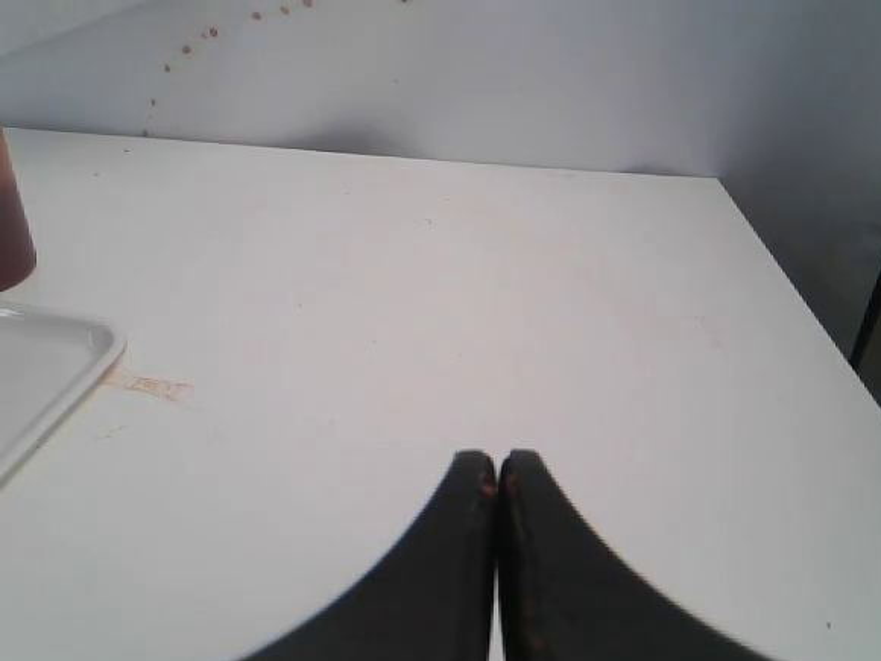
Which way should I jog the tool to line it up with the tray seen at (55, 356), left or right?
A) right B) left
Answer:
B
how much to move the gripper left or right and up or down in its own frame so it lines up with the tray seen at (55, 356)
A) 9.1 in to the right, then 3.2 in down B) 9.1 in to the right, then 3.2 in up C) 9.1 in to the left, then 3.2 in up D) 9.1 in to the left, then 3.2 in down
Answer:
D
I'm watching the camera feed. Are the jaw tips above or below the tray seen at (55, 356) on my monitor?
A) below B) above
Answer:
A
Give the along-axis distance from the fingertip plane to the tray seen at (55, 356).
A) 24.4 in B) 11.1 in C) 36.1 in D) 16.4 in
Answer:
B
